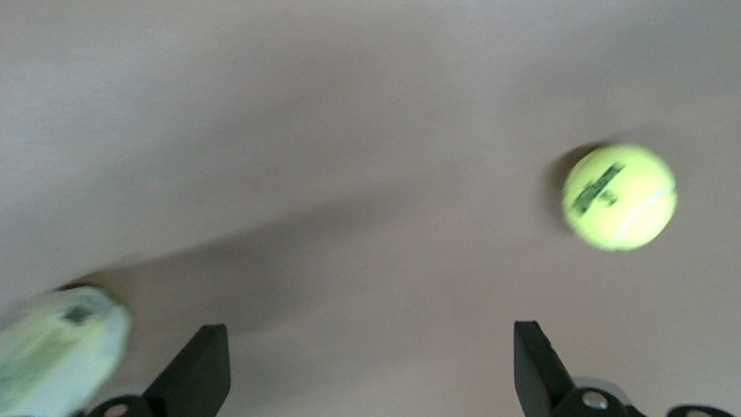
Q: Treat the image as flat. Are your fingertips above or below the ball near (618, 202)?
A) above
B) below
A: B) below
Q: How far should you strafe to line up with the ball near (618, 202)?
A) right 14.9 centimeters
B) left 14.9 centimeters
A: A) right 14.9 centimeters
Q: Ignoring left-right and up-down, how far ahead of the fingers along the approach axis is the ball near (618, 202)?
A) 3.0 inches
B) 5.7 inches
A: B) 5.7 inches
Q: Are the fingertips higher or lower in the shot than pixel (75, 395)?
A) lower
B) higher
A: B) higher
